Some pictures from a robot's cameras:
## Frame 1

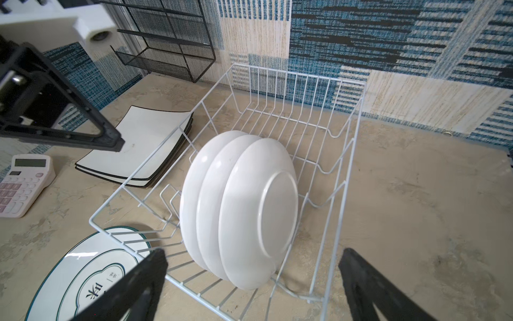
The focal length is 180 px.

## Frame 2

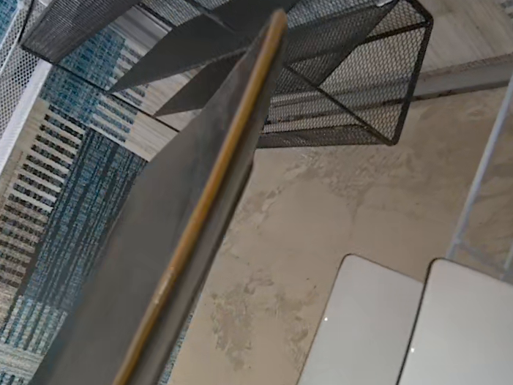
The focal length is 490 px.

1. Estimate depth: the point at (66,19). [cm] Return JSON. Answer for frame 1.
{"estimate_cm": 15.9}
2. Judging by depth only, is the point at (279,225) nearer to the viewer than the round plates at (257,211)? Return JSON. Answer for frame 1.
{"estimate": false}
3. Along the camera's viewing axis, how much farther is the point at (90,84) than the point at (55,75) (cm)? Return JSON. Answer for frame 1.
{"estimate_cm": 51.4}
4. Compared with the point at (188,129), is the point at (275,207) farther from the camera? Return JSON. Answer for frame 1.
{"estimate": false}
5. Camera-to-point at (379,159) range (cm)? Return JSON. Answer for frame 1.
{"estimate_cm": 40.9}
